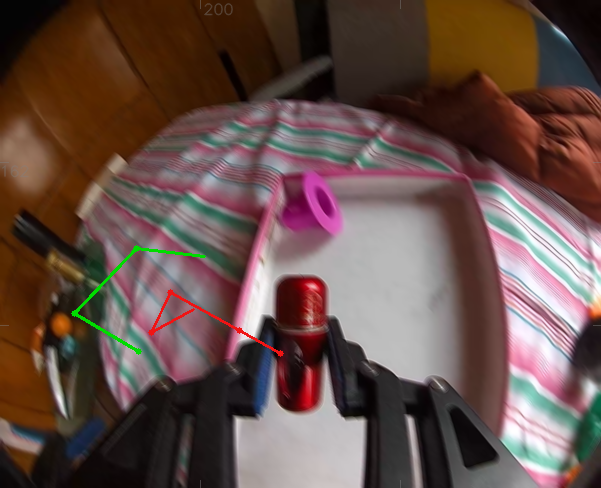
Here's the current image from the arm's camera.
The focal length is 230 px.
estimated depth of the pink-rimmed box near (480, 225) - 142mm
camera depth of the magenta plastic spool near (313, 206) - 168mm
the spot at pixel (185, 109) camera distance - 732mm
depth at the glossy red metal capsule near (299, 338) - 99mm
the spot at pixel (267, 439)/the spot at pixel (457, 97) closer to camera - the spot at pixel (267, 439)
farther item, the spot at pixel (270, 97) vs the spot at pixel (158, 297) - the spot at pixel (270, 97)
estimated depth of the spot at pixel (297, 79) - 562mm
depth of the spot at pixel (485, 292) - 131mm
